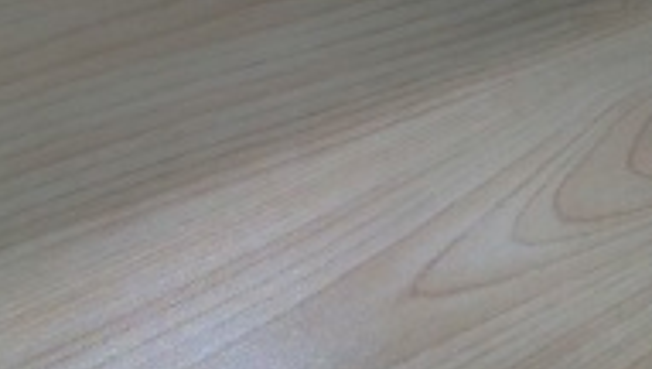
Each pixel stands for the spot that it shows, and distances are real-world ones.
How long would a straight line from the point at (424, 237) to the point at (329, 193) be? 2.6 cm.
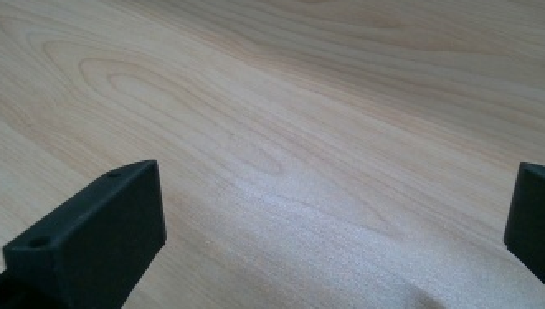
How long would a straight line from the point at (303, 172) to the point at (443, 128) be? 6.0 cm.
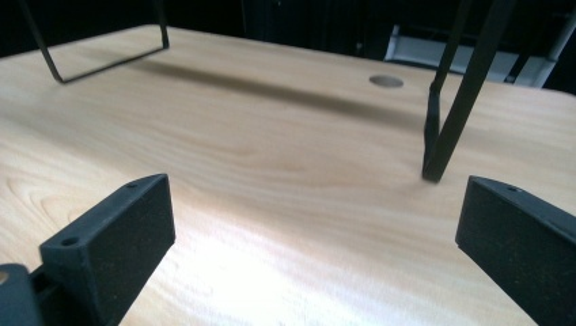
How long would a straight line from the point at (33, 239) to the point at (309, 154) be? 16.0 cm.
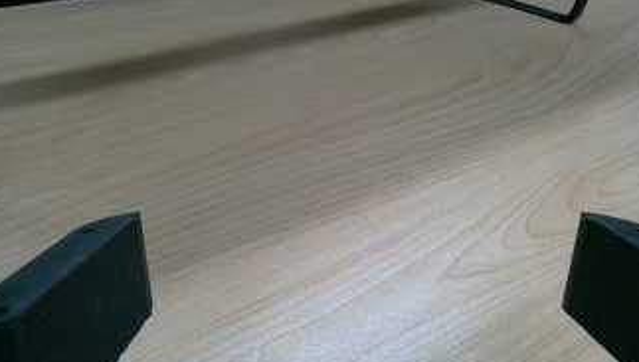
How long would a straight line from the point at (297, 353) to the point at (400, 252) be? 7.3 cm.
